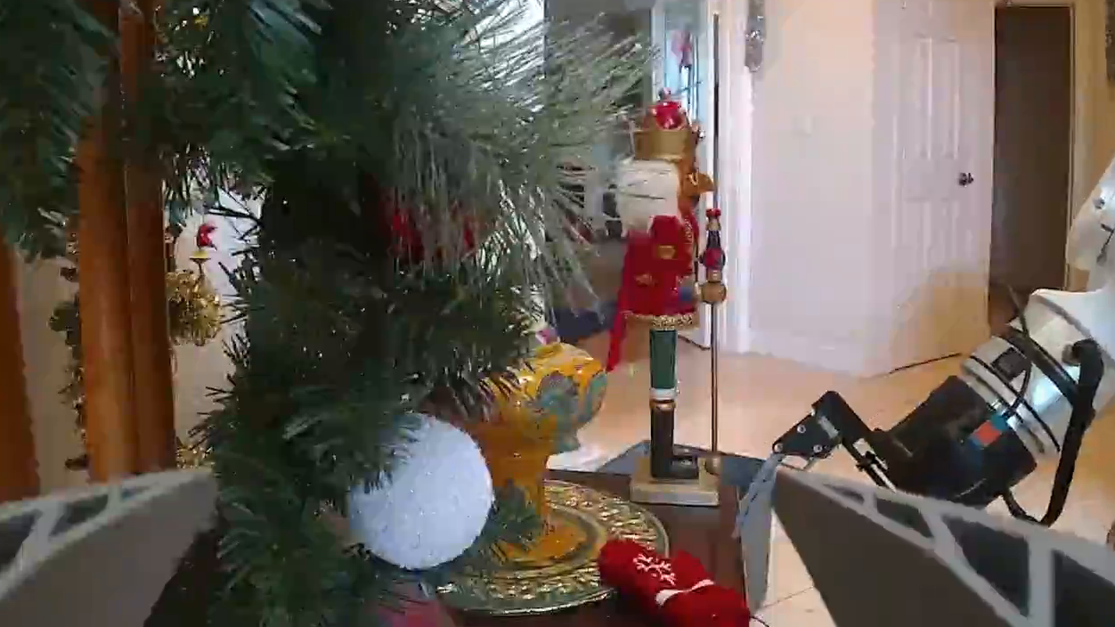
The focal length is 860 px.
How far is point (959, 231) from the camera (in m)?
4.079
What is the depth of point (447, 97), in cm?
31.7
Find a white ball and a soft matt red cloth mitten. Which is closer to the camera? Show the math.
White ball: at (425, 510), depth ≈ 37.9 cm
Soft matt red cloth mitten: at (694, 608), depth ≈ 55.3 cm
Compare the depths: 37.9 < 55.3
Closer to the camera: white ball
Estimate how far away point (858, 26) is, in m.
3.655
